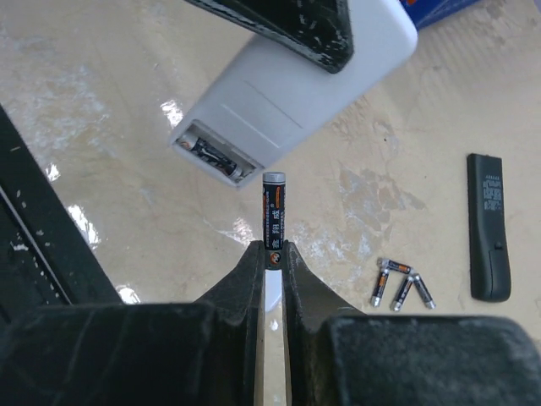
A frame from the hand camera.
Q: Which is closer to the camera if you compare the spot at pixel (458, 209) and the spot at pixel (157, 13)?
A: The spot at pixel (157, 13) is in front.
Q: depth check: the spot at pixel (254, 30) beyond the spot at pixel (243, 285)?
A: yep
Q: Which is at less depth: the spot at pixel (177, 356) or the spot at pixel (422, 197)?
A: It looks like the spot at pixel (177, 356) is nearer.
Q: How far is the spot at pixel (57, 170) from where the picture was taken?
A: Estimated at 0.307 metres.
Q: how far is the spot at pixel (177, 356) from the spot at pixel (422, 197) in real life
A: Best guess: 0.418 metres.
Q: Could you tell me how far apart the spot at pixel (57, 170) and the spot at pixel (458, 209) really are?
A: I get 0.448 metres.
